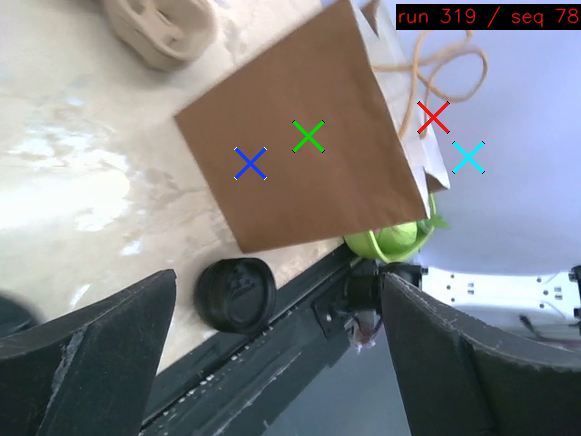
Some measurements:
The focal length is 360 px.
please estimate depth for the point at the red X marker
around 73.4 cm

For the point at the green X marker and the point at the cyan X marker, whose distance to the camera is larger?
the point at the cyan X marker

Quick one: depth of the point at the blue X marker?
around 41.9 cm

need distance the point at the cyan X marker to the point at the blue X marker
around 50.8 cm

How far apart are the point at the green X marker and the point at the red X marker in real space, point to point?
around 48.2 cm

